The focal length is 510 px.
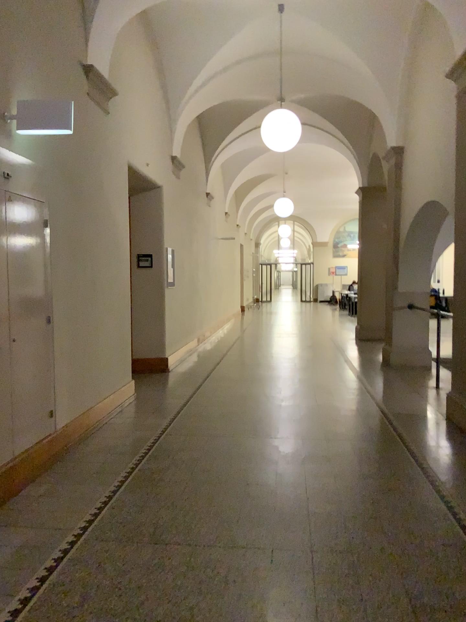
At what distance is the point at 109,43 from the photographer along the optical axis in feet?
16.0

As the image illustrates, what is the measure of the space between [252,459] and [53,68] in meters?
3.36

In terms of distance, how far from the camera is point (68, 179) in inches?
168

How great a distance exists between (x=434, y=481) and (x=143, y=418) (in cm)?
266

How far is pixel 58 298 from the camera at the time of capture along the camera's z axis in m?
4.00

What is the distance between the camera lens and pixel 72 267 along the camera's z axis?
438 centimetres

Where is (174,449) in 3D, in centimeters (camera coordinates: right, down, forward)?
(-45, 115, 406)

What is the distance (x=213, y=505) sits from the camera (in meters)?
3.09

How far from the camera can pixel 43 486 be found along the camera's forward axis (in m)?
3.42

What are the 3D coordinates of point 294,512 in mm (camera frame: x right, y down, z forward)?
(359, 1211, 2994)

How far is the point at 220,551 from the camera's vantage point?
8.46 feet

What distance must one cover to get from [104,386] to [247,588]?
9.91 ft

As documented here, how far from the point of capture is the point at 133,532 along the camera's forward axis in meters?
2.78

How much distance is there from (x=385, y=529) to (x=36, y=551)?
1.83 metres

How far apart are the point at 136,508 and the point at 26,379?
116cm

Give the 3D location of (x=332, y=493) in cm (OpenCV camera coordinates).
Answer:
(64, 120, 326)

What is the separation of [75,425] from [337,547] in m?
2.50

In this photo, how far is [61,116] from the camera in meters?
3.32
